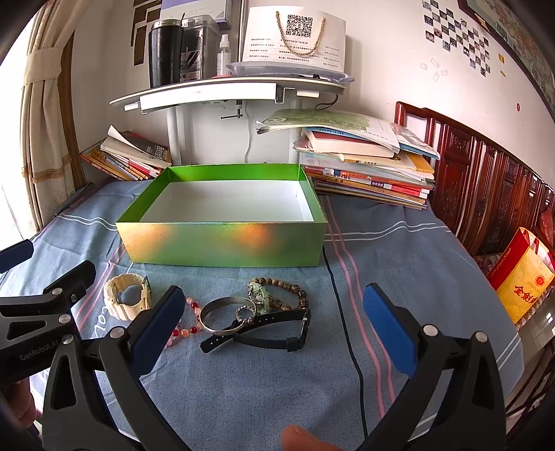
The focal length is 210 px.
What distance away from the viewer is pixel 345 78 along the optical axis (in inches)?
12.33

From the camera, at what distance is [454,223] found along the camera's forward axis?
0.67 metres

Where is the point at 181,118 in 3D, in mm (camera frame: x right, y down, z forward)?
(-288, -331, 554)

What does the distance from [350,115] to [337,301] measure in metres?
0.41

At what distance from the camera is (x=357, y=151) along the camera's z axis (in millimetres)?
366

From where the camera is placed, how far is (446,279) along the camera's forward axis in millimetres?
250

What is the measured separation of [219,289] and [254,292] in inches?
1.94

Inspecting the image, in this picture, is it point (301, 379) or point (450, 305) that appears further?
point (450, 305)

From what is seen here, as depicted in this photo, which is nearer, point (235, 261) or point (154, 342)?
point (154, 342)

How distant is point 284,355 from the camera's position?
0.18 m

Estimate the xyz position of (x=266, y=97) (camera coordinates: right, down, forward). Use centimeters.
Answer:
(-1.3, -19.9, 29.0)

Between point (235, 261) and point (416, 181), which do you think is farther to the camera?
point (416, 181)

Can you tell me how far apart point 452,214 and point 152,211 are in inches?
39.60

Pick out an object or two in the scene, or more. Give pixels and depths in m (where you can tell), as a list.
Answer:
- empty green box [222,243]: 0.250 m
- carved wooden headboard [486,180]
- black cable [349,343]
- black watch [264,328]: 0.207 m
- brown bead bracelet [281,293]
- silver bangle [225,314]

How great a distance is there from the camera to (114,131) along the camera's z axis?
39.2 cm

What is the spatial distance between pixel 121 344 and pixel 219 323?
6.57 inches

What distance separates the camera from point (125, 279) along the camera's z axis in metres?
0.22

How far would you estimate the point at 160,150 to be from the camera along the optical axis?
0.55 m
